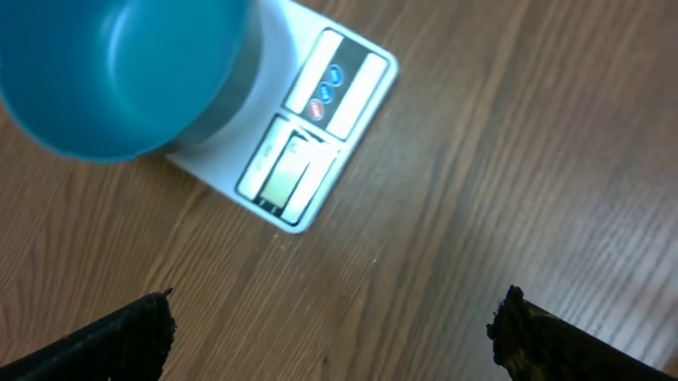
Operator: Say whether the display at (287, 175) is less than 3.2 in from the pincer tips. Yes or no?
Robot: no
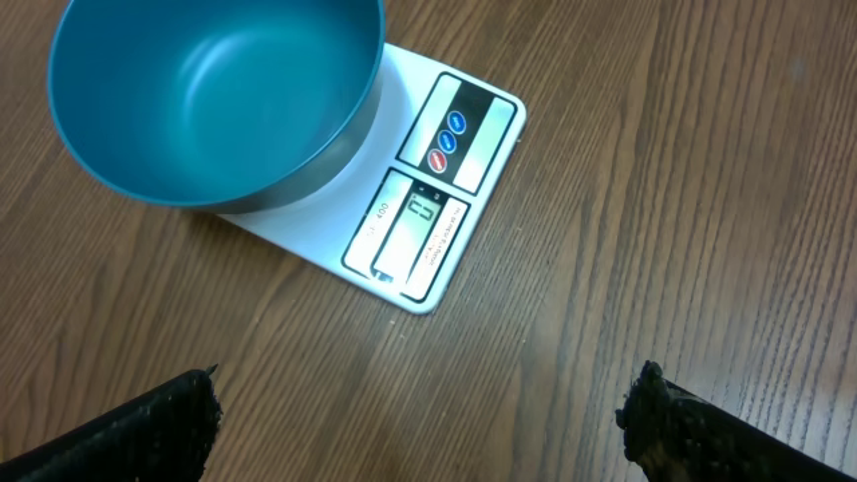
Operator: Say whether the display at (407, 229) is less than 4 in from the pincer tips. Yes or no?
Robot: no
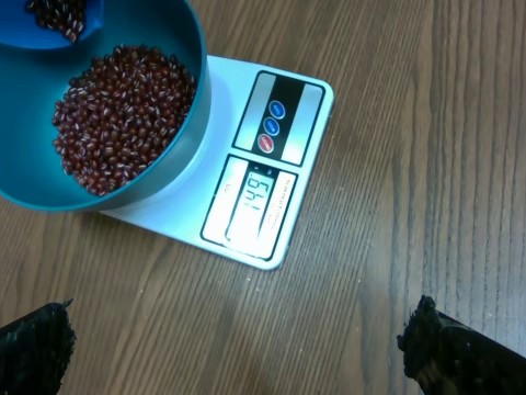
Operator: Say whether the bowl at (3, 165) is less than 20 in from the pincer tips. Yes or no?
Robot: yes
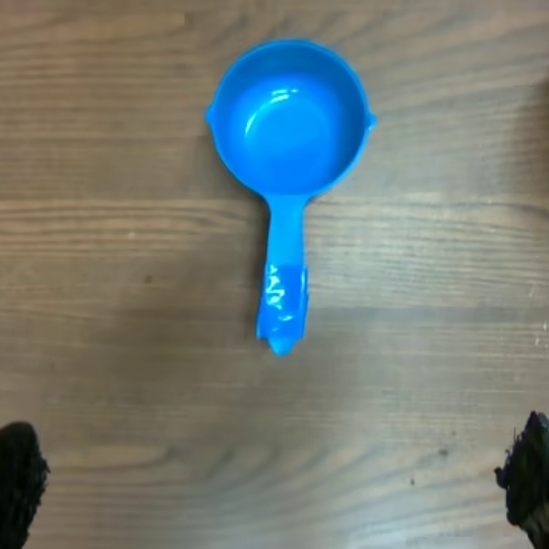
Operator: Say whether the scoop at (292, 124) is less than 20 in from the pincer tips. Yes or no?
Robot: yes
